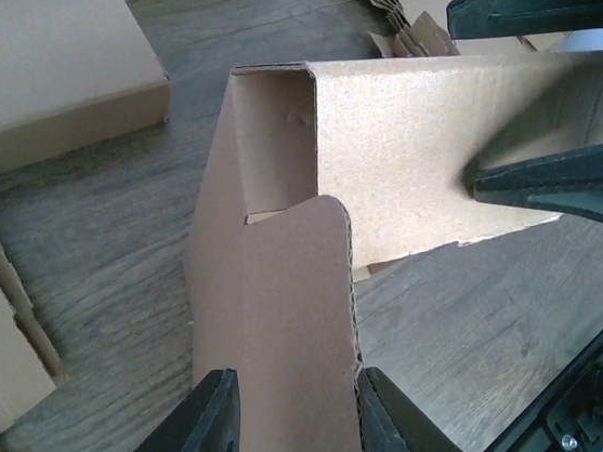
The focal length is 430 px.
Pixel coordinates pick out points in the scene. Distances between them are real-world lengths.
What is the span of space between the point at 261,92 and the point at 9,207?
12.52 inches

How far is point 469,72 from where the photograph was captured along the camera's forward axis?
12.8cm

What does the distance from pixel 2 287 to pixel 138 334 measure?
107mm

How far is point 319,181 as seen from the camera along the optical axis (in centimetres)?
11.9

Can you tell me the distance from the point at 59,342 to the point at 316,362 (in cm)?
31.9

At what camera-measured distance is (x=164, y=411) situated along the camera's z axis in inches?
13.44

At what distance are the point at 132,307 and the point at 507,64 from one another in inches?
13.07

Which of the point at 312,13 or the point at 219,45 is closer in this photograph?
the point at 219,45

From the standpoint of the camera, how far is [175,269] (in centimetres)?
38.3

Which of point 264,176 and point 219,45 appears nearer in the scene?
point 264,176

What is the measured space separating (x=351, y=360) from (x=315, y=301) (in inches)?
0.65

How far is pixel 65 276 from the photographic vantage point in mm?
351

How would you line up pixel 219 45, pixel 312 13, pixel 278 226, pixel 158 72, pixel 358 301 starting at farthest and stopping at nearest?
1. pixel 312 13
2. pixel 219 45
3. pixel 358 301
4. pixel 158 72
5. pixel 278 226

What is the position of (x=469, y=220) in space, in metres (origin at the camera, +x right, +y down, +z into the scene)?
(0.059, -0.002, 0.149)

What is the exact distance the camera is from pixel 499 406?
44.8 cm

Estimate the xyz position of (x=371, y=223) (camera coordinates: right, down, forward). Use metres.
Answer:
(0.022, -0.001, 0.132)

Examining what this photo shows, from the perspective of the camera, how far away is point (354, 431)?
82 millimetres

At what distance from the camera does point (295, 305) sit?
0.101 m

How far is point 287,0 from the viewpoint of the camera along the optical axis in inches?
21.39

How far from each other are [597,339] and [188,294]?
49.8 centimetres

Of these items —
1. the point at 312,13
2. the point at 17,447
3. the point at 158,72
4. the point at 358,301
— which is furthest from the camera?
the point at 312,13

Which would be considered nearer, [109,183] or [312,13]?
[109,183]

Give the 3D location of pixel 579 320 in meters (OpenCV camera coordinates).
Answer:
(0.347, 0.118, 0.527)
